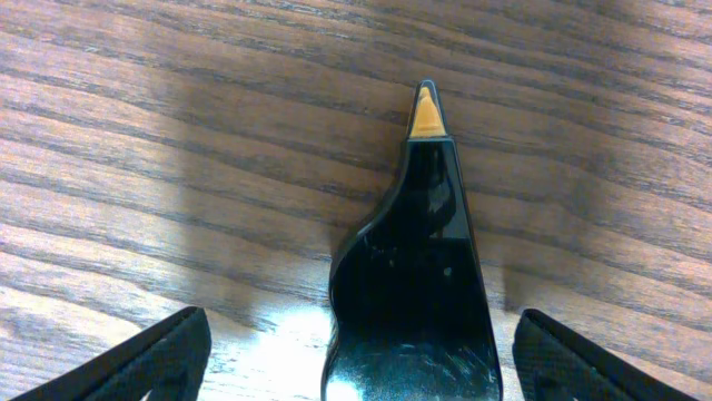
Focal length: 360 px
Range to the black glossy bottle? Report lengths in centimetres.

8.6 cm.

